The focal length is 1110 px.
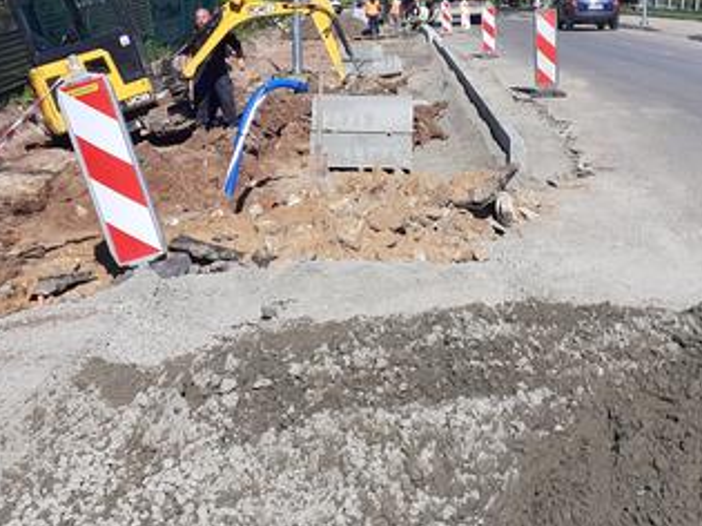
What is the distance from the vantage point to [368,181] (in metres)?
9.85

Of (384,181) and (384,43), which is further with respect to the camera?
(384,43)

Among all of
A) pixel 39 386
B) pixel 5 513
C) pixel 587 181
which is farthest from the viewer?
pixel 587 181

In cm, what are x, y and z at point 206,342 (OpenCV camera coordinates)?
(-66, 36, 518)

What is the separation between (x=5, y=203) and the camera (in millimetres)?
10874

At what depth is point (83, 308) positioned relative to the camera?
19.6ft

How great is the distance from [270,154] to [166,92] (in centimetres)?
441

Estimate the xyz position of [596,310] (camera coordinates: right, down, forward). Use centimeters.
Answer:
(118, 23, 531)

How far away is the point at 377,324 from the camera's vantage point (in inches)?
199

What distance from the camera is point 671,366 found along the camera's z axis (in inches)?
177

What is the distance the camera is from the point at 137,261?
6.76 metres

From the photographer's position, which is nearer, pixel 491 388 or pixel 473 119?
pixel 491 388

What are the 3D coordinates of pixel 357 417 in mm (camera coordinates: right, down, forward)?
(28, 579, 4230)

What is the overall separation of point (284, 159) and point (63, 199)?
2462mm

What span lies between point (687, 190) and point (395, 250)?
3.22 meters

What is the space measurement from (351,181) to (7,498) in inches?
246

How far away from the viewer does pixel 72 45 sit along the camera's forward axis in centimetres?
1394

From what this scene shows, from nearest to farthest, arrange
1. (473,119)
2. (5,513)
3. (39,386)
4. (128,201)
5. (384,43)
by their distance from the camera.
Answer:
(5,513)
(39,386)
(128,201)
(473,119)
(384,43)

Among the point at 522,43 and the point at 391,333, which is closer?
the point at 391,333

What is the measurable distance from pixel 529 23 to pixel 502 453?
147ft

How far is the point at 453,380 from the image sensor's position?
4458 millimetres

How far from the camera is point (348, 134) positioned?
10.3 metres

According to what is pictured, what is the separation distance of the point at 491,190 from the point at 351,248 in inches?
60.9
